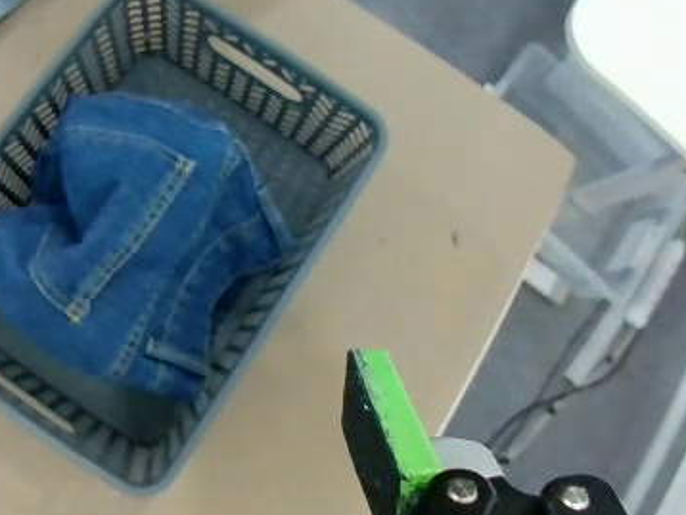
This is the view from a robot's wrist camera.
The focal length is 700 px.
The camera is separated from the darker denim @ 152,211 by 42.1 cm.
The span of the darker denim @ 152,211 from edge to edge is 16.4 cm.
